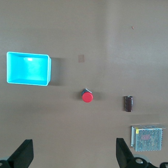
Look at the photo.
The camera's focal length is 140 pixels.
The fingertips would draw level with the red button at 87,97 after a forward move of 34.1 cm.
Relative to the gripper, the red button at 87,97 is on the right.
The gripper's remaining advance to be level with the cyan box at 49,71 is 35.7 cm.
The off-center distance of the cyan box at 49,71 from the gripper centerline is 11.9 cm to the left.
